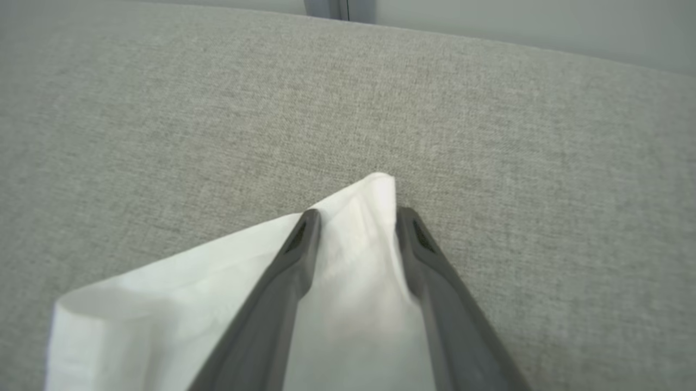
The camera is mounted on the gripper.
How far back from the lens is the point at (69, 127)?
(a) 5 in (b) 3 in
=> a
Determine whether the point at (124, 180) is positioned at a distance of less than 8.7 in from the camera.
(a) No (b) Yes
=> b
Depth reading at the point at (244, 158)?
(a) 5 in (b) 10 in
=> a
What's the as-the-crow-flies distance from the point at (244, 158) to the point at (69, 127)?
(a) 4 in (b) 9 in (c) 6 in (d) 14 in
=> a
